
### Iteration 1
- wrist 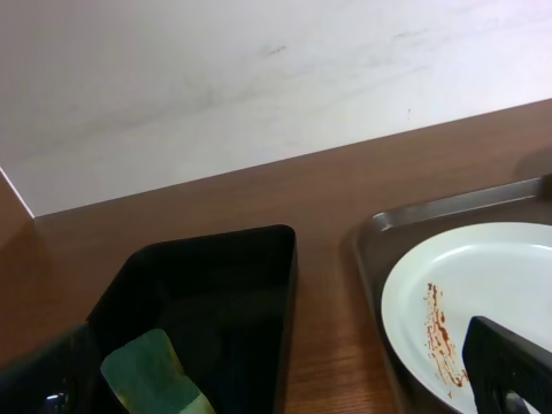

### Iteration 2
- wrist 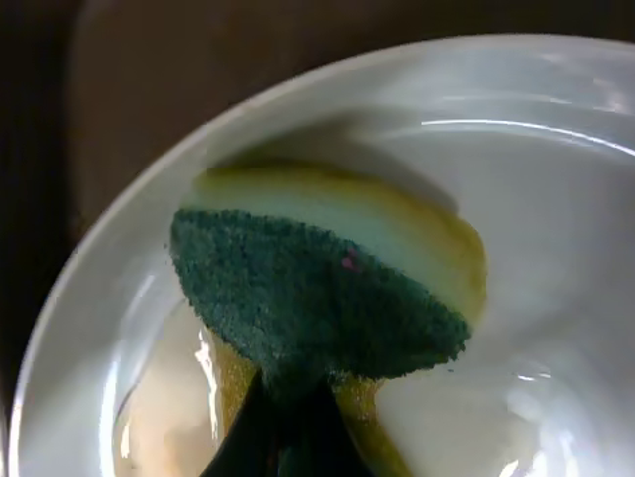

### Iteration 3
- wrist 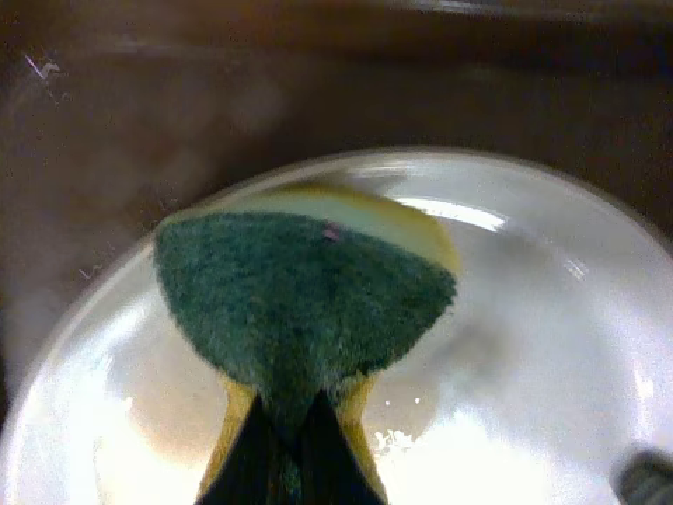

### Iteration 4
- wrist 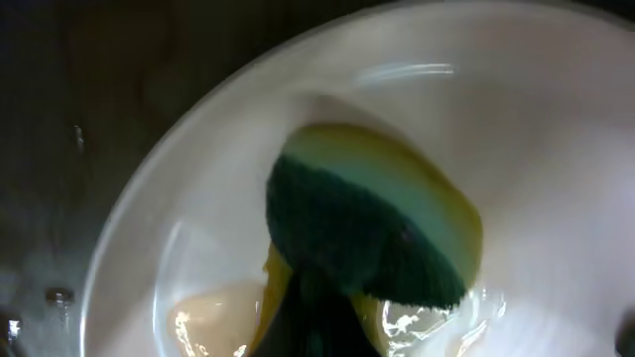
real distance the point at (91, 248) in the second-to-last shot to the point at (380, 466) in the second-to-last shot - 103 millimeters.
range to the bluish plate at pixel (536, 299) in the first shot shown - 272 millimeters.
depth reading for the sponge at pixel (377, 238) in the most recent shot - 92 millimeters.
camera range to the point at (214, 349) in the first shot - 319 millimeters.
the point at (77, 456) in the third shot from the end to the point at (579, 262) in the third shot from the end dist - 127 millimeters.
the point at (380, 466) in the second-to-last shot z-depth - 138 millimeters.
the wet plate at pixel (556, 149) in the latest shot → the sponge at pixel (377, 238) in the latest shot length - 61 millimeters.
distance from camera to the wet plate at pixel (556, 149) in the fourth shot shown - 97 millimeters.
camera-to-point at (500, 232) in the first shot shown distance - 317 millimeters.
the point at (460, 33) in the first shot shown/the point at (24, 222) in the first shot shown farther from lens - The point at (24, 222) in the first shot shown.
